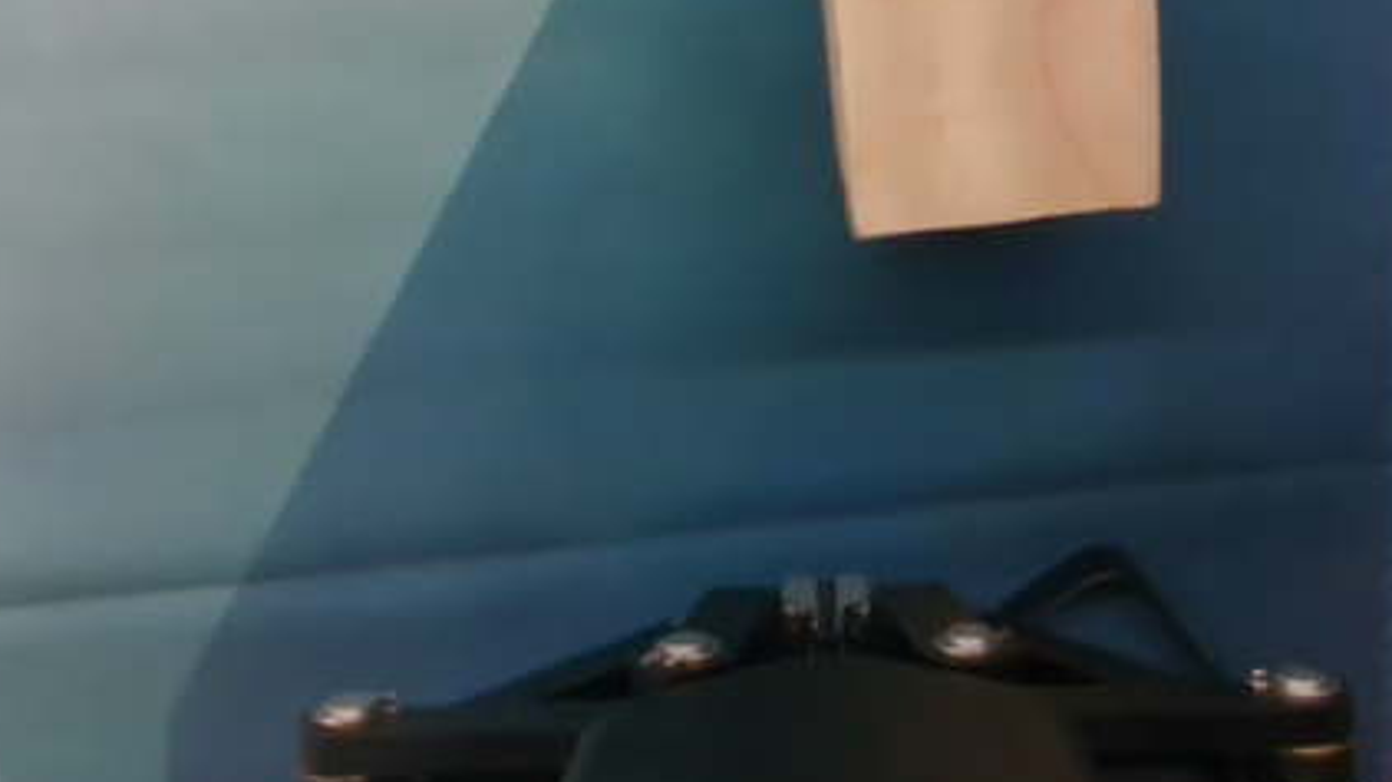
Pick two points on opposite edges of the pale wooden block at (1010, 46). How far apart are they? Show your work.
Physical size ≈ 6.0 cm
Edge pixels: (829, 65), (1157, 32)
Apparent size = √((1157 - 829)² + (65 - 32)²) = 330 px
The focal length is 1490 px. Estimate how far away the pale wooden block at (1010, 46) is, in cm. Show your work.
Distance = focal length · physical size / apparent size = 1490 · 6.0 / 330 = 27.1 cm
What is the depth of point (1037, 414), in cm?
36.0
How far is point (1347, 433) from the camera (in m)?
0.37
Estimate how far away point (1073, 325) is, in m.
0.35
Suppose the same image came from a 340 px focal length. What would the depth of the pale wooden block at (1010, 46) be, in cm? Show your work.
Distance = focal length · physical size / apparent size = 340 · 6.0 / 330 = 6.2 cm
